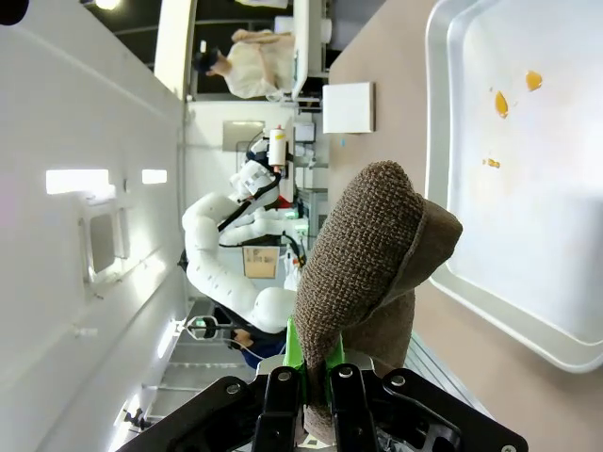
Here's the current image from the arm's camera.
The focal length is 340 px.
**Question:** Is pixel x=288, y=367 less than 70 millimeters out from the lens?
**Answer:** no

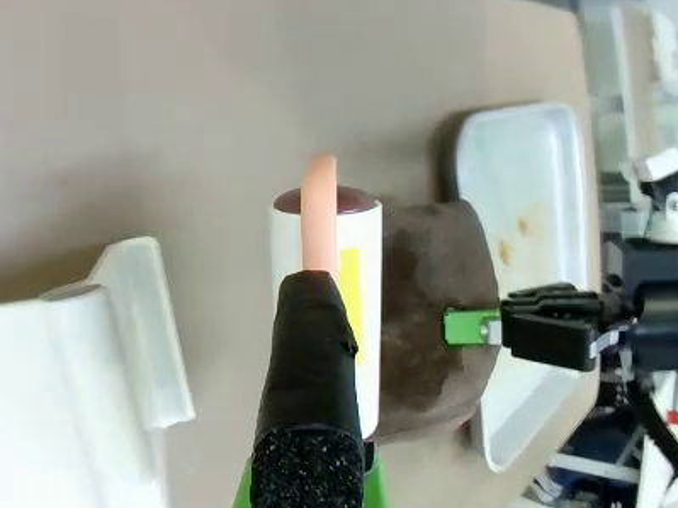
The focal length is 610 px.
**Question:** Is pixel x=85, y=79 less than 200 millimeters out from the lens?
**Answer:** no

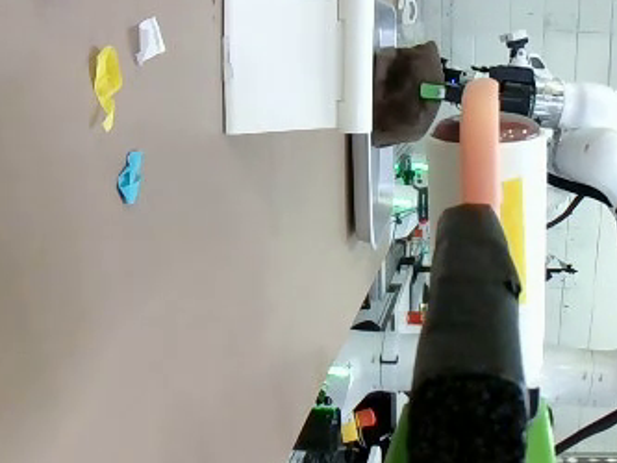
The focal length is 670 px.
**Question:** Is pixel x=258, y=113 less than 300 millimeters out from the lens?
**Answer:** no

